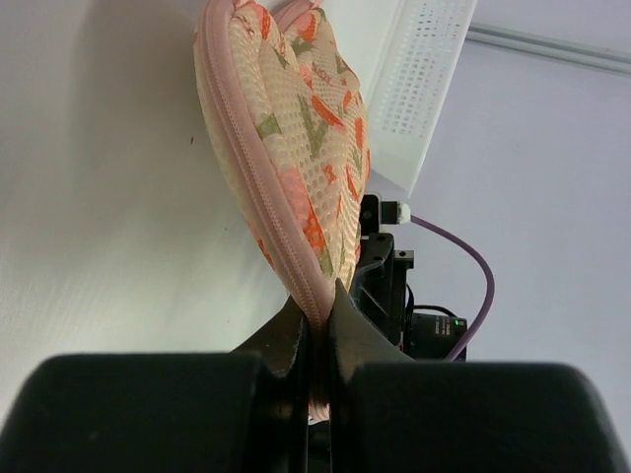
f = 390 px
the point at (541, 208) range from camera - 29.3 in
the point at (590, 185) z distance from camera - 28.8 in
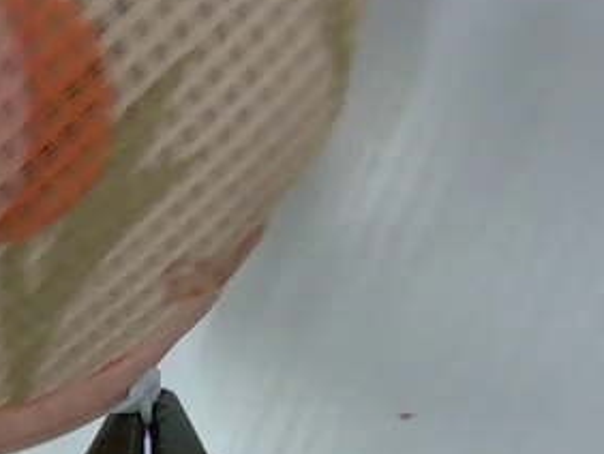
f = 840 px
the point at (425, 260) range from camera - 6.9 in
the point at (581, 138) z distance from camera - 6.7 in
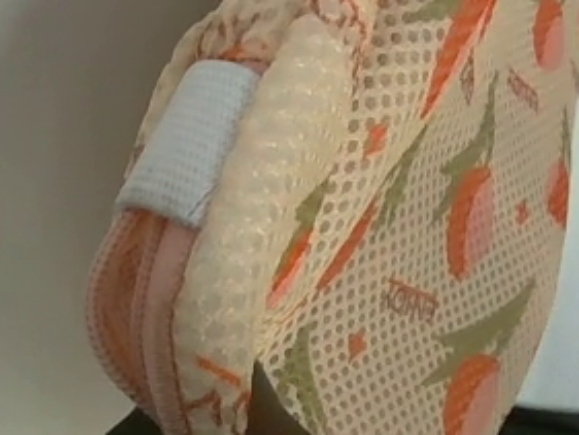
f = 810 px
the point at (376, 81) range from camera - 5.5 in
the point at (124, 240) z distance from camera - 3.8 in
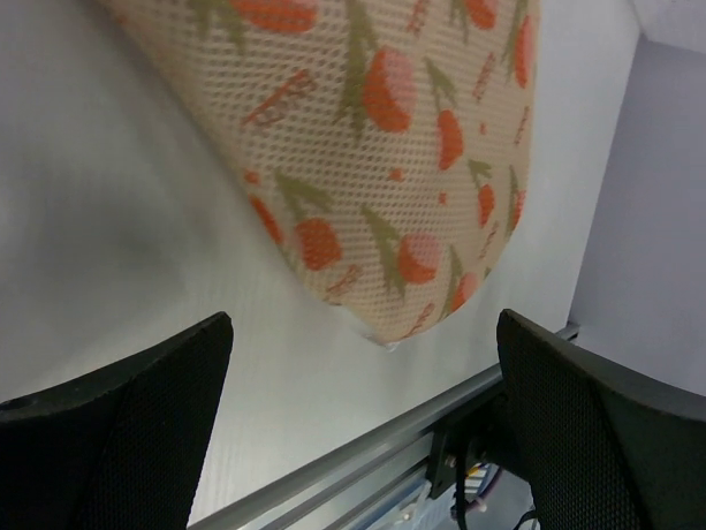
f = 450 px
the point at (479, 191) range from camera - 8.1 in
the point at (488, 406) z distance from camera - 15.8 in
